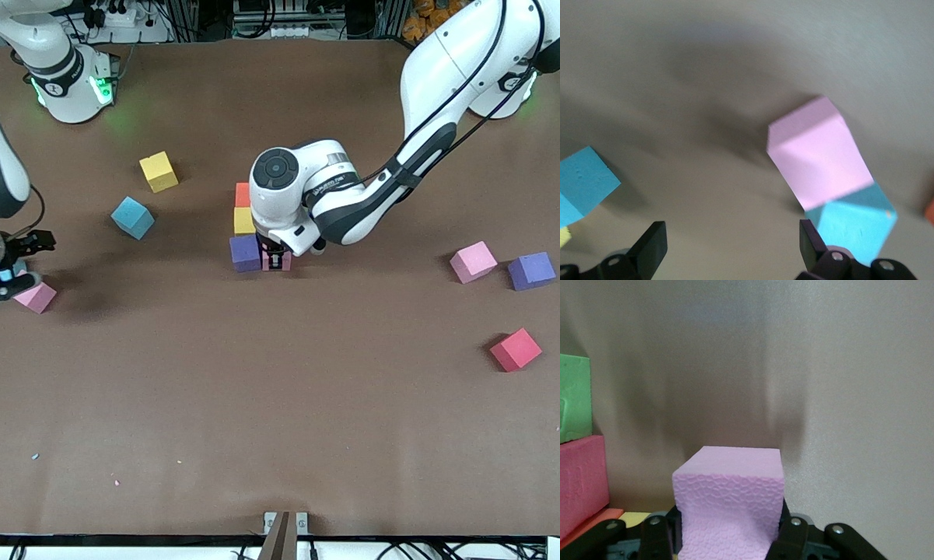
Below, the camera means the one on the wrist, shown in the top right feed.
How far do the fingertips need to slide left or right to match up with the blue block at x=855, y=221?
Maybe 10.1 centimeters to the right.
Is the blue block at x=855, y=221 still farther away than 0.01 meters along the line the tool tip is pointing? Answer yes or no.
Yes.
